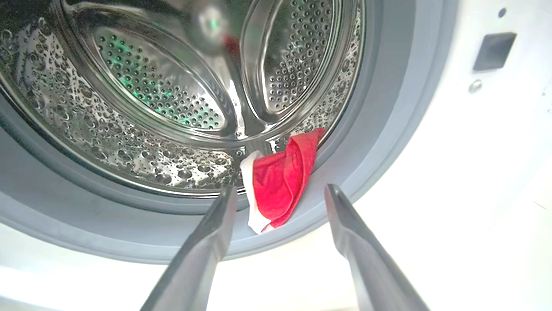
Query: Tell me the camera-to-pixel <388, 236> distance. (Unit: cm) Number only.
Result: 17.4
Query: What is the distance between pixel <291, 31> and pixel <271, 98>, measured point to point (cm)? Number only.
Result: 13.2
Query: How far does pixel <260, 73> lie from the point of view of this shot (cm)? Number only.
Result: 46.0
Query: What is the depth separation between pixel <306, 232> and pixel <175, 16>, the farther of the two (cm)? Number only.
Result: 18.4
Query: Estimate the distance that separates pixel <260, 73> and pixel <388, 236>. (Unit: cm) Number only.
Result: 38.8
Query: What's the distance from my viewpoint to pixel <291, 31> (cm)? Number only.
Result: 42.5
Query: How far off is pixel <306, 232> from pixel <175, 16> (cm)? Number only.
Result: 40.8
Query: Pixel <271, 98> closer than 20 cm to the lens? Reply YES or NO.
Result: NO
